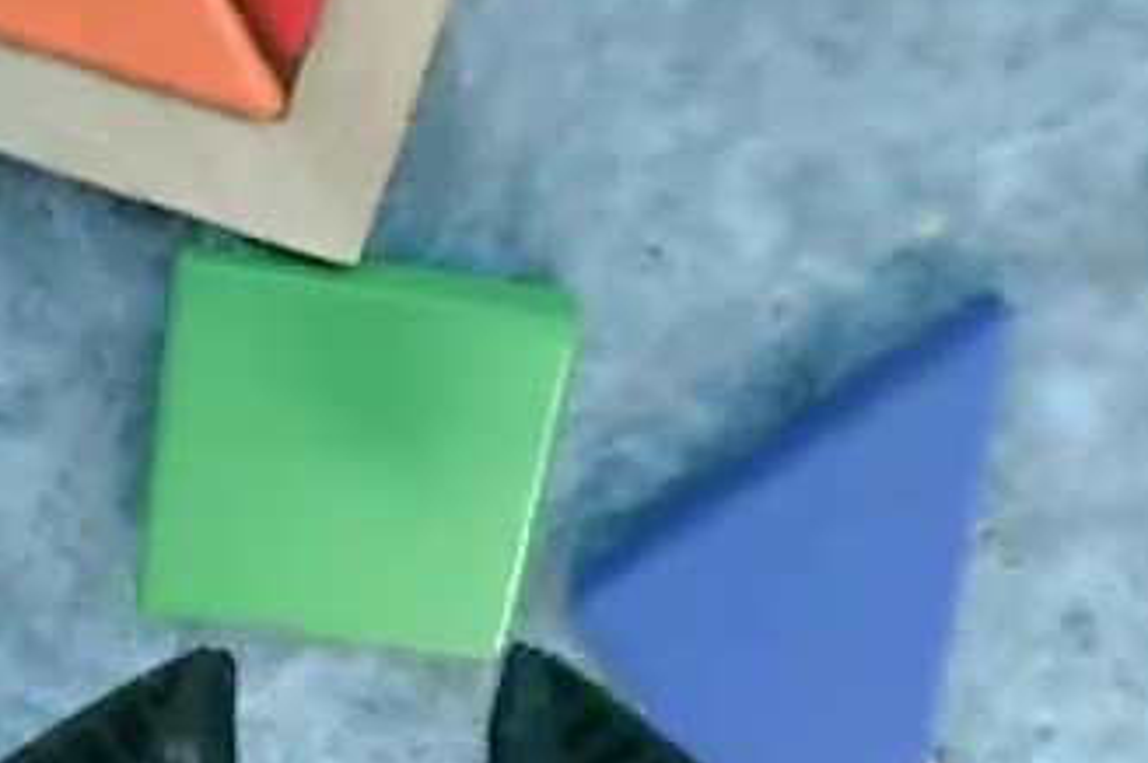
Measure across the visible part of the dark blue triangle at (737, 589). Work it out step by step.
Physical size ≈ 3.2 cm
Endpoints: (595, 562), (952, 630)
Size in the image = sqrt((952 - 595)^2 + (630 - 562)^2) = 363 px
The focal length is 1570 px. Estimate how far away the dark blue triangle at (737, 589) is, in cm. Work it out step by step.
Depth = focal length * physical size / size in the image = 1570 * 3.2 / 363 = 13.8 cm
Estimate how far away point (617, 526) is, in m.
0.151
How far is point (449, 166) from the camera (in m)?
0.138
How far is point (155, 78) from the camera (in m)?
0.126
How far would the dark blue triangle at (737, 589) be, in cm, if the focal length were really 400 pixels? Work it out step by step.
Depth = focal length * physical size / size in the image = 400 * 3.2 / 363 = 3.5 cm
